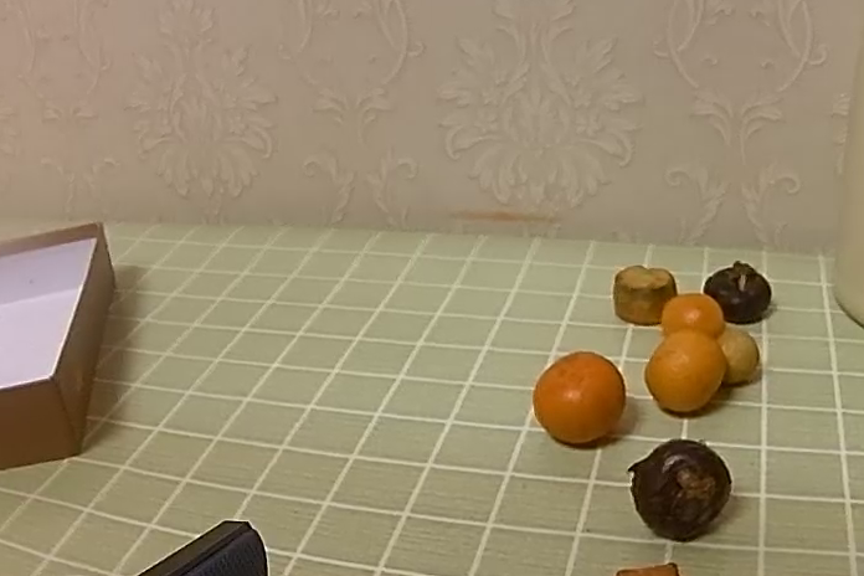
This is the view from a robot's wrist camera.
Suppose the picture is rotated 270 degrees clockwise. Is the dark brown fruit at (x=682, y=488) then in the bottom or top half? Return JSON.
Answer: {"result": "top"}
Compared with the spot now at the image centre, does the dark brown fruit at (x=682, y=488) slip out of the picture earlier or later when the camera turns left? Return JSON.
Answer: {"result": "earlier"}
